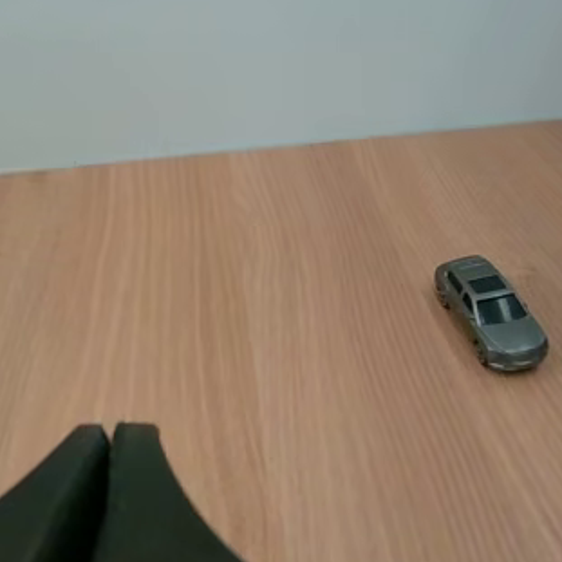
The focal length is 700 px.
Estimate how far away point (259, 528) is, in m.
0.24
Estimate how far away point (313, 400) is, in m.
0.29
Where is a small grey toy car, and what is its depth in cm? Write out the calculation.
Position in the image: (510, 344)
Edges: (467, 329), (515, 297)
Size in the image = √((515 - 467)² + (329 - 297)²) = 58 px
Real size ≈ 2.6 cm
Distance = focal length × real size / size in the image = 700 × 2.6 / 58 = 31.4 cm
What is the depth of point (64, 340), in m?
0.34
